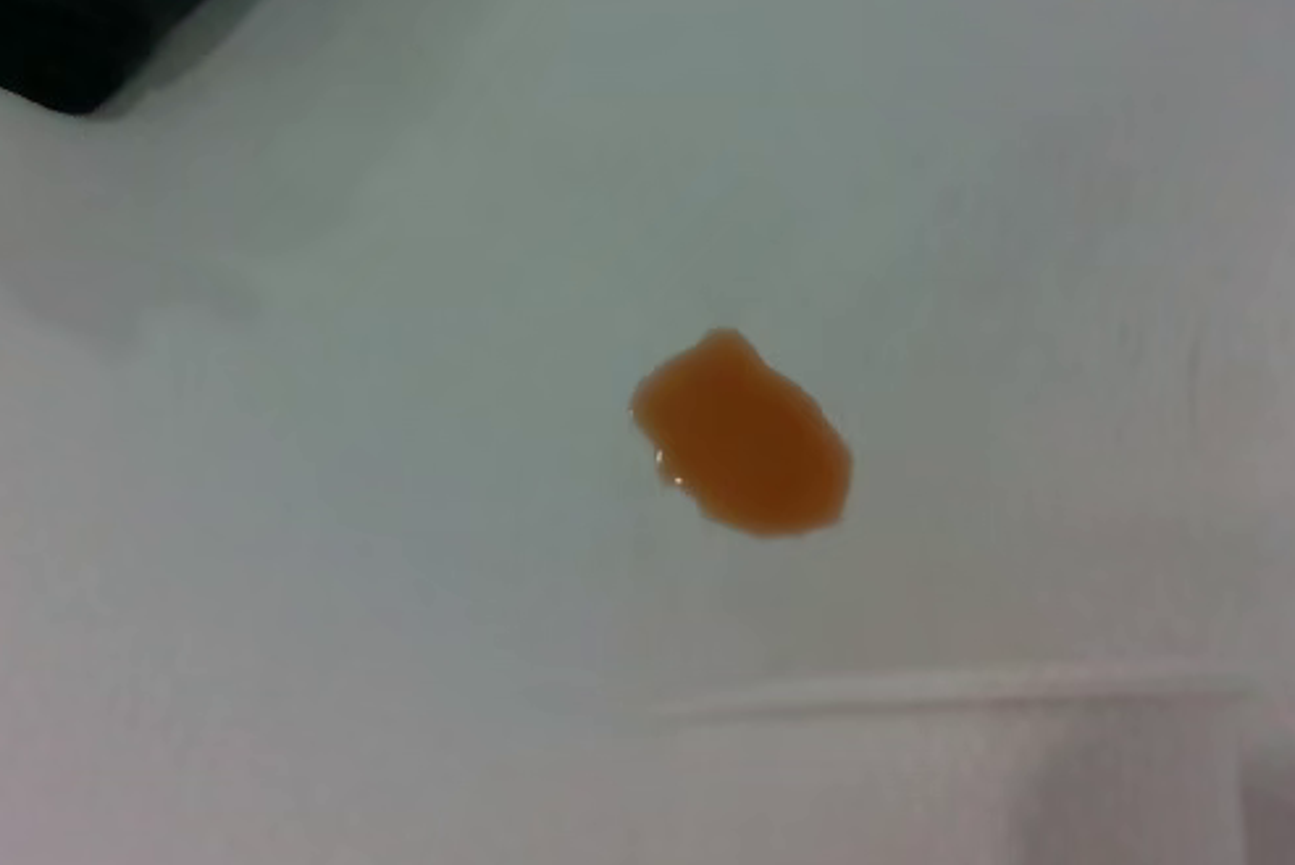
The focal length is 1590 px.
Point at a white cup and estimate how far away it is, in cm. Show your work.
Pixel: (1033, 779)
Edges: (665, 782), (1238, 782)
Span in the image = 1238 - 665 = 573 px
Actual span ≈ 7.8 cm
Depth = focal length × actual span / span in the image = 1590 × 7.8 / 573 = 21.6 cm
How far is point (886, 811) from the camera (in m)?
0.22
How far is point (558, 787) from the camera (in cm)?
22.6
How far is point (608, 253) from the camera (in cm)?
26.2
